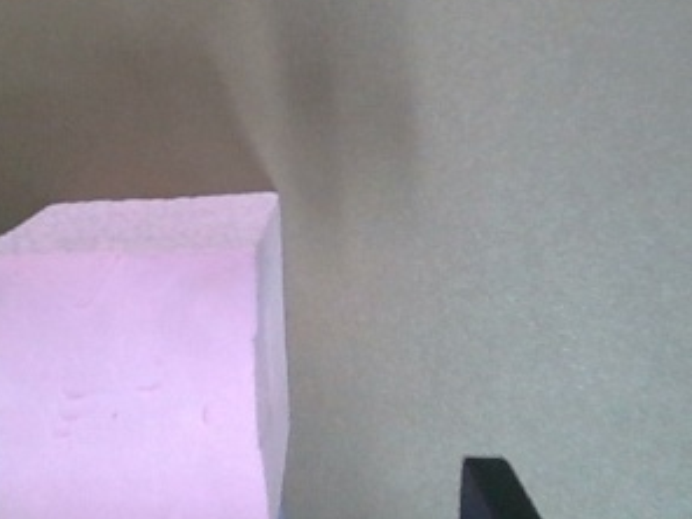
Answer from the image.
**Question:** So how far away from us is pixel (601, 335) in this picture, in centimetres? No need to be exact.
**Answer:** 24 centimetres

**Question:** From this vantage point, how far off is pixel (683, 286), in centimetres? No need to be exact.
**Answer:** 23 centimetres

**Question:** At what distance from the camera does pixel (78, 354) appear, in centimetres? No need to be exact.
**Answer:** 17 centimetres

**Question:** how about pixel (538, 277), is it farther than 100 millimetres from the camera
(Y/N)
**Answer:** Y

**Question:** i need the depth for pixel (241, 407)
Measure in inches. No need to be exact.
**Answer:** 7 inches

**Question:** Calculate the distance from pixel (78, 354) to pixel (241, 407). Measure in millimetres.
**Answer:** 33 millimetres

